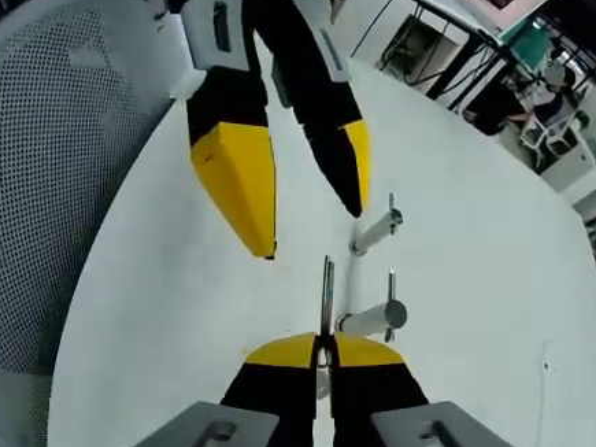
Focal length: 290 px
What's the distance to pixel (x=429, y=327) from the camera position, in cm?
Somewhere near 25.2 centimeters.
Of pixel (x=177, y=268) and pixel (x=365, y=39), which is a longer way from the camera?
Pixel (x=365, y=39).
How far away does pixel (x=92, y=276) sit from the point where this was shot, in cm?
Approximately 17.3 centimeters.
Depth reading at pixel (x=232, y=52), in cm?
It's 8.9 centimeters away.
